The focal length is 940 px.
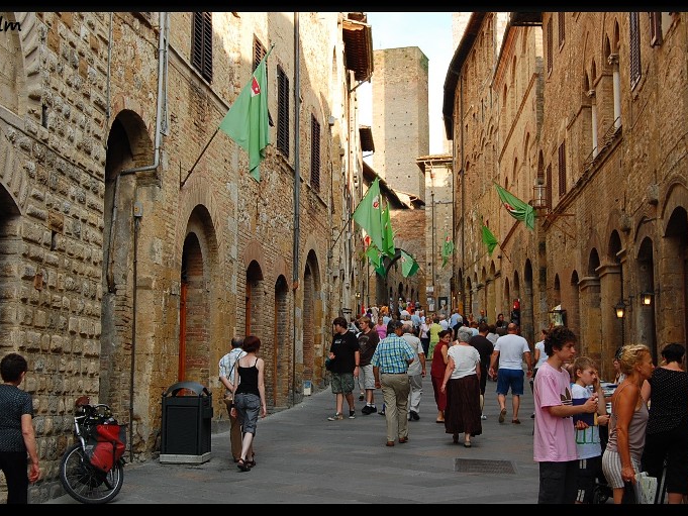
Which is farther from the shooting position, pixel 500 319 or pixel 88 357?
pixel 500 319

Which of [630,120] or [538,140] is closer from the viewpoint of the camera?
[630,120]

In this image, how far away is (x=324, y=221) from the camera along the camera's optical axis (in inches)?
945

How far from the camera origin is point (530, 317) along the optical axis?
27.8 meters

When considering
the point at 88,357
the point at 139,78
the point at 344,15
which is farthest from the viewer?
the point at 344,15

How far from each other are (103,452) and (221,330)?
5700 mm

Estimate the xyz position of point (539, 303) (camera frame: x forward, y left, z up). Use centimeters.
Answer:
(2545, -535, -124)

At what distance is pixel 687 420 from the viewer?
22.8 feet

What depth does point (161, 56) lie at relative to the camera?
11129 mm

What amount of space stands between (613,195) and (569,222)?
4942 mm

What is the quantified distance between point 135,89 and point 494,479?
18.8 ft

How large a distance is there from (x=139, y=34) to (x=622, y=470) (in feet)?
23.4

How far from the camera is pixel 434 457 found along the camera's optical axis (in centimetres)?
1103

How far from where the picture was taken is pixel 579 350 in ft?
66.9

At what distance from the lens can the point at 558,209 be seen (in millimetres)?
22780

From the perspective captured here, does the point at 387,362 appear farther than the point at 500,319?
No

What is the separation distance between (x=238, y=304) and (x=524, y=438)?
493 cm

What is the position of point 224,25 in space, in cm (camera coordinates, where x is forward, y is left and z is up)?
(1423, 181, 353)

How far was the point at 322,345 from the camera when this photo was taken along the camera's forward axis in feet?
73.6

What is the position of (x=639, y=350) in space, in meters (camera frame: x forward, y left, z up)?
(6.80, -2.15, -0.68)

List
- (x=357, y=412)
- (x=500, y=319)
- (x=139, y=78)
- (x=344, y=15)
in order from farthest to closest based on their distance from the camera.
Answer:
(x=344, y=15), (x=500, y=319), (x=357, y=412), (x=139, y=78)

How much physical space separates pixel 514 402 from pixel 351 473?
5.40 meters

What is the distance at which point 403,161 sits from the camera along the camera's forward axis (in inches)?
2670
